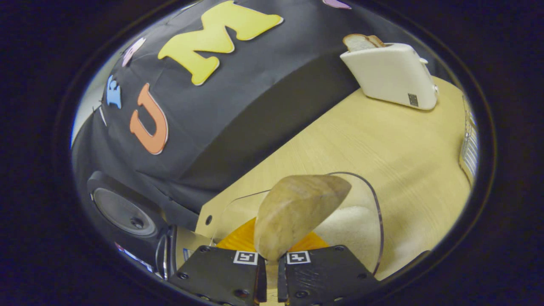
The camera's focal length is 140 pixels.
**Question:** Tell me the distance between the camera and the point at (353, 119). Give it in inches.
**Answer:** Around 12.5 in

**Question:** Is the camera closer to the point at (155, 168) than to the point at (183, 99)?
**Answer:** Nope

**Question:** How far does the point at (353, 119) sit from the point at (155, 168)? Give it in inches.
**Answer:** Around 34.3 in

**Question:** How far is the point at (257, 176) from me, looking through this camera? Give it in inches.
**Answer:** Around 19.1 in

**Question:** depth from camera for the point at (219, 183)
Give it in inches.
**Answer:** Around 26.0 in

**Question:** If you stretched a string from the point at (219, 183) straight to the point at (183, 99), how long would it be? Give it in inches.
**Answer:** Around 18.5 in

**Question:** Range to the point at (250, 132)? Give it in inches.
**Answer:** Around 17.9 in

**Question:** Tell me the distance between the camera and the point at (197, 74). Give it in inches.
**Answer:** Around 11.5 in

